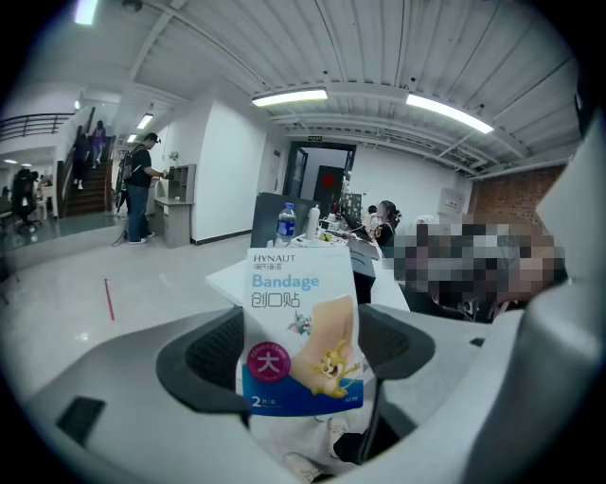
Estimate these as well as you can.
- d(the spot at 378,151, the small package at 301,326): 4.15 m
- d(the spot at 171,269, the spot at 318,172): 4.00 m
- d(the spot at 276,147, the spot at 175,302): 3.75 m
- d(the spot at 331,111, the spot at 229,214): 2.86 m
